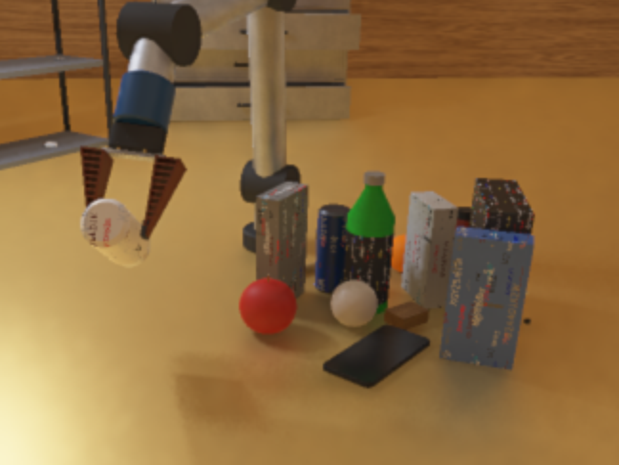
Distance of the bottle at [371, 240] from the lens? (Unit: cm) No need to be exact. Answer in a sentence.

The z-distance from the camera to the bottle at [371, 240] is 107cm.

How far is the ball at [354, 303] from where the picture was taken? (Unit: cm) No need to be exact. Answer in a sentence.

The ball at [354, 303] is at a depth of 103cm.

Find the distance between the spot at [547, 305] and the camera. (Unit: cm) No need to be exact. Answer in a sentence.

The spot at [547, 305] has a depth from the camera of 117cm.

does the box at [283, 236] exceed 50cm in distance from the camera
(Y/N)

Y.

